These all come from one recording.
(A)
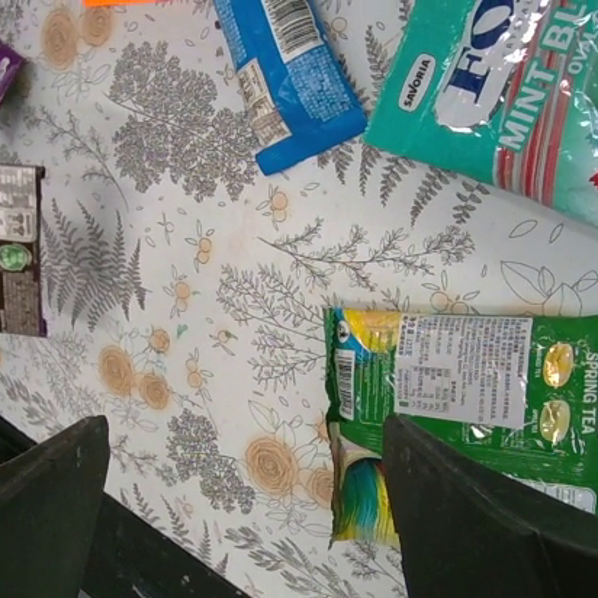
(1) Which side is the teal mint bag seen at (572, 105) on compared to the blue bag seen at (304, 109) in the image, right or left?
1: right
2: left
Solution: 1
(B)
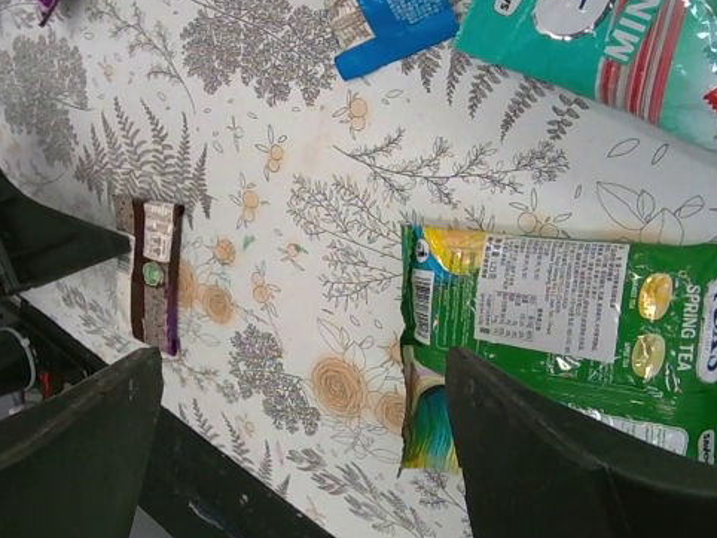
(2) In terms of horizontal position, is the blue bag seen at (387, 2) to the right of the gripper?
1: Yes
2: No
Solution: 1
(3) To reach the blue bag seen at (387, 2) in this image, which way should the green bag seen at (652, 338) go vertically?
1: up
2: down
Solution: 1
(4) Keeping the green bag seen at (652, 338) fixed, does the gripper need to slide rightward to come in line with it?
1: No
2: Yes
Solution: 2
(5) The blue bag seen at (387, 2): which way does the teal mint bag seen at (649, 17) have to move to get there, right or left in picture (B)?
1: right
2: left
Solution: 2
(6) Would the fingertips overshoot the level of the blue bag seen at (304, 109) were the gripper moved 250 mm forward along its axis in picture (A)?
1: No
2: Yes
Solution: 2
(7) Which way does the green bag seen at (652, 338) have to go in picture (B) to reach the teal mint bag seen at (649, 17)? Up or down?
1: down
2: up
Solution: 2
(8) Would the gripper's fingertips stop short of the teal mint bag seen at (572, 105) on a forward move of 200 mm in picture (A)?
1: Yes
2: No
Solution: 2
